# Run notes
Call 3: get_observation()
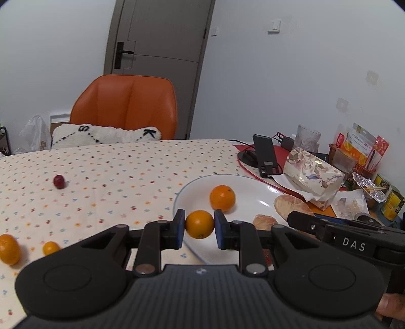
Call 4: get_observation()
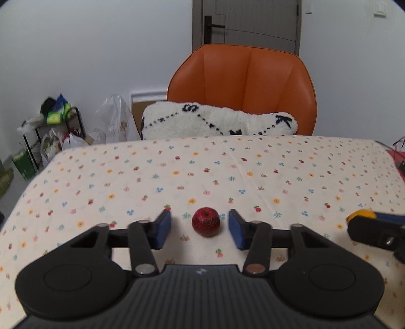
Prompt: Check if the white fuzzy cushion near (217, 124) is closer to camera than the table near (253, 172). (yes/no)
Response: No.

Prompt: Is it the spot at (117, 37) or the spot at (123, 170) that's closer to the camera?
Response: The spot at (123, 170).

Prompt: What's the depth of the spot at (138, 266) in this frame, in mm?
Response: 61 millimetres.

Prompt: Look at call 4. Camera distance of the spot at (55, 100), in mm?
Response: 1139 millimetres.

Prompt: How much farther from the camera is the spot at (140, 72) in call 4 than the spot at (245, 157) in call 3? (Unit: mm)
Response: 741 millimetres.

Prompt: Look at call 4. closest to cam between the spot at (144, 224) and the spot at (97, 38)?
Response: The spot at (144, 224).

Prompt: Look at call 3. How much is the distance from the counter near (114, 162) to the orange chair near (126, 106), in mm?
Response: 446 millimetres.

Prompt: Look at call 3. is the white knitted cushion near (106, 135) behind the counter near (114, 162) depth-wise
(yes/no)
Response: Yes.

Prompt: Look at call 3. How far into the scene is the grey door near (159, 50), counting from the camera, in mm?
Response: 1345 millimetres.

